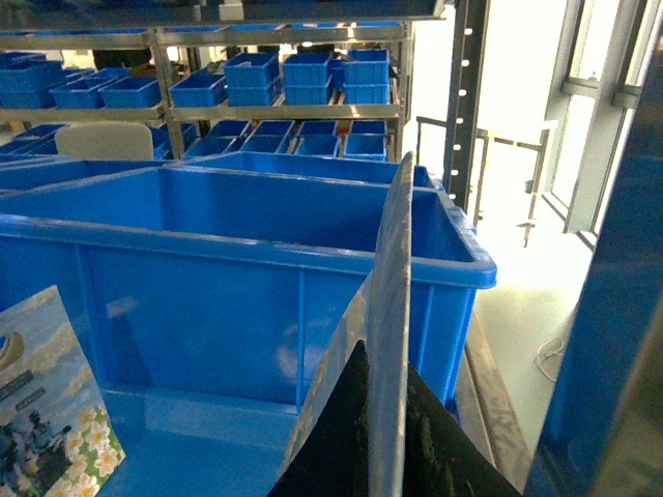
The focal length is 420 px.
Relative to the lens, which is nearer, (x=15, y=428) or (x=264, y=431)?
(x=15, y=428)

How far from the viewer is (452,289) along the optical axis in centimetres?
31.7

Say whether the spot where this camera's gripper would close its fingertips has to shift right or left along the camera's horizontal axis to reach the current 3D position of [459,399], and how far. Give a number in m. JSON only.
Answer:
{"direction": "right", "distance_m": 0.102}

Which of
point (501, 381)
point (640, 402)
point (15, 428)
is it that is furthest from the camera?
point (501, 381)

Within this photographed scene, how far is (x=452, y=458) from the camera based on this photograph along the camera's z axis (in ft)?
0.22

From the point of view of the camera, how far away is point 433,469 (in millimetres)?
69

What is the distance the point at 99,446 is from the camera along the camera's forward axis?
0.32m

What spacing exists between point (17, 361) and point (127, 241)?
11.0 centimetres

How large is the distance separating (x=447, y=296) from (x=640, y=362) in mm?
177

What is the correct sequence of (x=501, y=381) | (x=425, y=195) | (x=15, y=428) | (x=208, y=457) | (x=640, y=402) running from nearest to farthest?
(x=640, y=402) < (x=15, y=428) < (x=208, y=457) < (x=501, y=381) < (x=425, y=195)

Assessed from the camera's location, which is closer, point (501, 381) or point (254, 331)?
point (254, 331)

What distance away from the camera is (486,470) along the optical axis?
6.4 cm

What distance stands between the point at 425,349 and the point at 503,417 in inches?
5.15

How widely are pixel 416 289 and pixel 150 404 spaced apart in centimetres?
26.3

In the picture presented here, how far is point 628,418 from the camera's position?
0.509ft

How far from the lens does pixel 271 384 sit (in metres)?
0.37

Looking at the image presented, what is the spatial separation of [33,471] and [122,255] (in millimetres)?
160

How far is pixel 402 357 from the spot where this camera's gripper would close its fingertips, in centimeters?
2.3

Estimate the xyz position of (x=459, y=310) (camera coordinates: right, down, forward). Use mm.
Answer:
(92, 41, 324)

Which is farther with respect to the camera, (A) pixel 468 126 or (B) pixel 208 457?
(A) pixel 468 126

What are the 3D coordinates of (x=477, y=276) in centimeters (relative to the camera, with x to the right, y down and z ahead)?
(10.0, 1.4, 30.7)

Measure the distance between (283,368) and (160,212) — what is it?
0.45 meters

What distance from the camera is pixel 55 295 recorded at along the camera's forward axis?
298mm

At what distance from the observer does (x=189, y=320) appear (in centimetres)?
35.8

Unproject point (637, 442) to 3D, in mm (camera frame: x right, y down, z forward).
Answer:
(114, 71, 160)

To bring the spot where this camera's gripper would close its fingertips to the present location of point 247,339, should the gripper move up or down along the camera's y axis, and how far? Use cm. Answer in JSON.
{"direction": "down", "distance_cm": 4.6}

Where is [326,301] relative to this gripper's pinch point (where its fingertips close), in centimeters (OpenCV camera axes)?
(-2.1, 1.2, 23.0)
